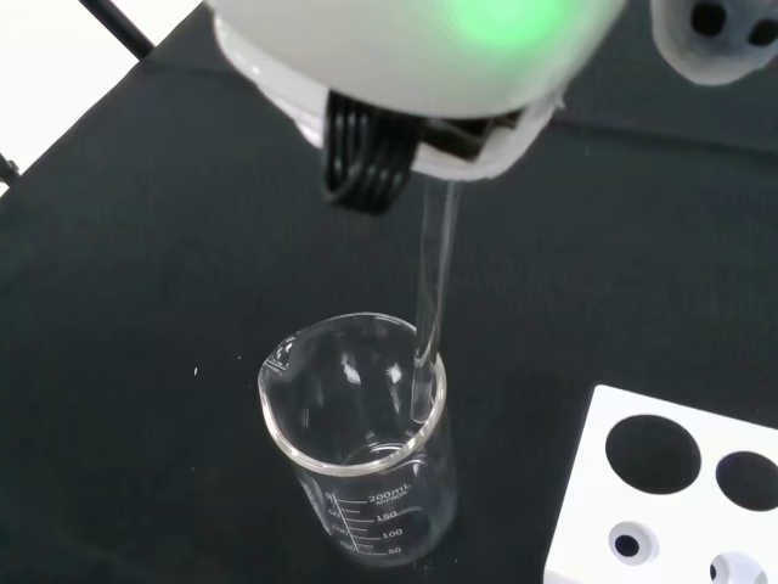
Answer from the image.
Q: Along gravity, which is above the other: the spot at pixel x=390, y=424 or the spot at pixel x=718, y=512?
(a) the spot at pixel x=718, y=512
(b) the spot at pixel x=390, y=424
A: (a) the spot at pixel x=718, y=512
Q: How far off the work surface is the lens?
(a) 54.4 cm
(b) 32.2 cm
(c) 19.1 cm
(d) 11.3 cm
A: (b) 32.2 cm
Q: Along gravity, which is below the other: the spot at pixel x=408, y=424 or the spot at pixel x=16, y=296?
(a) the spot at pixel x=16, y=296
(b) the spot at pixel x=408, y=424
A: (a) the spot at pixel x=16, y=296
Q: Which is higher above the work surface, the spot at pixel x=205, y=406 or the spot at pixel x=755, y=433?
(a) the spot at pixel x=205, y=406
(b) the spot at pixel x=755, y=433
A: (b) the spot at pixel x=755, y=433
